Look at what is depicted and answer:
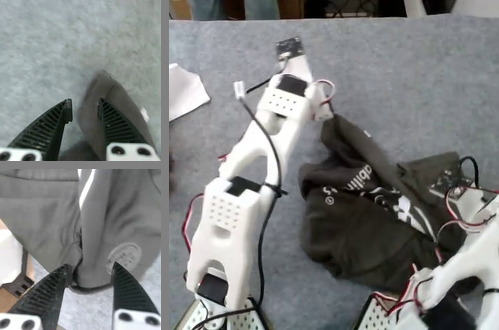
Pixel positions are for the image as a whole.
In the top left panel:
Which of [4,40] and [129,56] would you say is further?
[129,56]

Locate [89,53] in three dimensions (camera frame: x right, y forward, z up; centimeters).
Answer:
(0.9, 15.3, 2.7)

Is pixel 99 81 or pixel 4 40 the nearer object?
pixel 4 40

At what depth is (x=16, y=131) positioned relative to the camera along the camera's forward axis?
0.151m

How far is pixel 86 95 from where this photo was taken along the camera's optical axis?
0.158 metres

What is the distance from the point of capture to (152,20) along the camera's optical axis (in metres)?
0.161

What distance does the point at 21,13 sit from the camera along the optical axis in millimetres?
134

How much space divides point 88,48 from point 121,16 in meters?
0.047

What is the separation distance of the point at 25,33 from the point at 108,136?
0.111m

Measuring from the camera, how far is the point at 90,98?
0.155 metres

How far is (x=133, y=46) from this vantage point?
161 mm

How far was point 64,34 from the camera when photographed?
0.144 metres

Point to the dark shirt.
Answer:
(110, 89)

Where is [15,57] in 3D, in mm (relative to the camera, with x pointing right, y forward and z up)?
(-59, 139, 21)

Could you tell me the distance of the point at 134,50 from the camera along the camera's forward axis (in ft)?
0.533

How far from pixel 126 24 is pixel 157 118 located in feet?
0.377

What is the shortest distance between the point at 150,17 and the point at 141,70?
2.18 inches
